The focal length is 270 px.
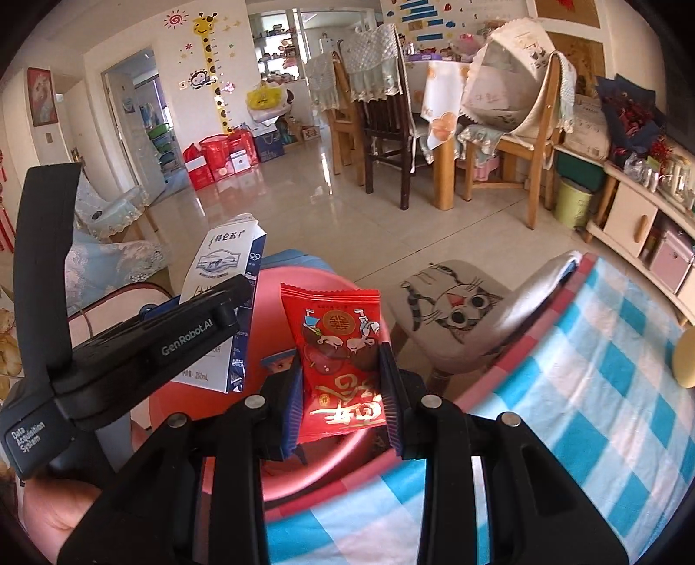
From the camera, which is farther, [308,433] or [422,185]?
[422,185]

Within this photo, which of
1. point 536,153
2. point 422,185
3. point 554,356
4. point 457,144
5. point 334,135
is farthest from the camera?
point 334,135

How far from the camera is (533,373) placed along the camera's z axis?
0.188 meters

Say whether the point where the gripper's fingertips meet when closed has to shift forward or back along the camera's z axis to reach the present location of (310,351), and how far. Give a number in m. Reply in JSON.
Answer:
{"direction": "back", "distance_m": 0.020}

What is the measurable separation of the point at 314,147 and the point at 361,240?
6.615 ft

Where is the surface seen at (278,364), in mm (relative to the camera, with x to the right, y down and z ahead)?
(-86, 106, 334)

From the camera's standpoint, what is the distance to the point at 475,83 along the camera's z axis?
32.10 inches

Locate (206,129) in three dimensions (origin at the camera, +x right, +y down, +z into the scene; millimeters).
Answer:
(-1528, -1722, 2315)

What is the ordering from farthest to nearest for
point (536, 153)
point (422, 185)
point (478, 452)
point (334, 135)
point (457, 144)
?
point (334, 135) > point (422, 185) > point (457, 144) > point (536, 153) > point (478, 452)

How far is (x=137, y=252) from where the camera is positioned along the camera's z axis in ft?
1.874

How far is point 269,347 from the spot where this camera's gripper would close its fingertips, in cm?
22.8

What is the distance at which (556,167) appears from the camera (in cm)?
98.9

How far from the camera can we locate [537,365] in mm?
192

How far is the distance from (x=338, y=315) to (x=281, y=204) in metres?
1.690

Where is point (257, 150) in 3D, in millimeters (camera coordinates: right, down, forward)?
(-926, -1438, 2514)

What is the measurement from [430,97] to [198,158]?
7.570ft

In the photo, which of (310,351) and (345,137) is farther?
(345,137)

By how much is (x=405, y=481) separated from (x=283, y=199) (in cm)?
178.5

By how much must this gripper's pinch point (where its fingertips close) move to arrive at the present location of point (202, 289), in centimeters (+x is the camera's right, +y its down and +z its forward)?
(-10.4, -3.2, 4.6)

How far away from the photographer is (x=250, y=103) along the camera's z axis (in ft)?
7.650

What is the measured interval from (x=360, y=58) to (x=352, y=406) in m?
1.301

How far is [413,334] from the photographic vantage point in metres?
0.475

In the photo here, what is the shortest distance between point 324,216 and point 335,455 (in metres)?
1.389

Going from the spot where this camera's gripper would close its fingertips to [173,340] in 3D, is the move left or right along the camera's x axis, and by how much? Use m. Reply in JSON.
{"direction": "left", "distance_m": 0.065}

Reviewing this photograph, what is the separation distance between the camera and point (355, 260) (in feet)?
3.612

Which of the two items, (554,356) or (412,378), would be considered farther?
(554,356)

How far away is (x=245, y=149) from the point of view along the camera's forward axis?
2.379 metres
